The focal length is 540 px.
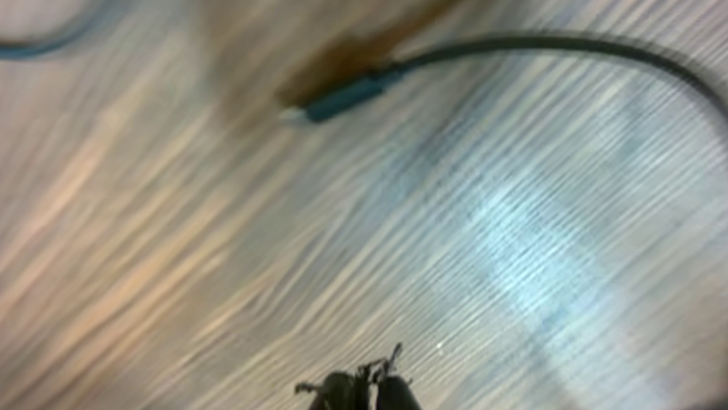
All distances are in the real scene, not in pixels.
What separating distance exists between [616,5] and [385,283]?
4.44 inches

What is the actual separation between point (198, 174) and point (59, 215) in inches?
1.87

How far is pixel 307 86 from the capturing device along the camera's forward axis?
155 millimetres

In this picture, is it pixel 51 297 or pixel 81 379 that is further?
pixel 81 379

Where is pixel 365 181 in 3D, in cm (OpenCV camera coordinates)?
(0.1, -0.7, 17.1)

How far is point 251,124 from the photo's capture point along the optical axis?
0.16 meters

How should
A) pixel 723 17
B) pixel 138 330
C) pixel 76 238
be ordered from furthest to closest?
pixel 138 330
pixel 76 238
pixel 723 17

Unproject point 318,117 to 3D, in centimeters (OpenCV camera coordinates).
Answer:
(-1.3, -2.6, 16.0)

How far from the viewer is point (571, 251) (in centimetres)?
18.8

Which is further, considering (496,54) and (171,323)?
(171,323)

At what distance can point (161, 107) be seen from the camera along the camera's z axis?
0.16 metres

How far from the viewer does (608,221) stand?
0.598 ft

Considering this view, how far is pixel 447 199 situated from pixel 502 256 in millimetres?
32

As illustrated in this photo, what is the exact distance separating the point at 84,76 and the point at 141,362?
0.360ft

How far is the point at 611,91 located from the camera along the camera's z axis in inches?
6.27

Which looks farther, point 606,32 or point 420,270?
point 420,270

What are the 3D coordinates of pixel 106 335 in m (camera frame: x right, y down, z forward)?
(-0.094, 0.047, 0.199)

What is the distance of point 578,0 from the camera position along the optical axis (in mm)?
146

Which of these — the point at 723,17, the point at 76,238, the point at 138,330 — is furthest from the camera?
the point at 138,330

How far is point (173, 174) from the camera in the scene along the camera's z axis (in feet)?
0.55

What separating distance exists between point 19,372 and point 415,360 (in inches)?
5.92

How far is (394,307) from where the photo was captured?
0.649 feet

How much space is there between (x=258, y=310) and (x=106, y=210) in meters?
0.06
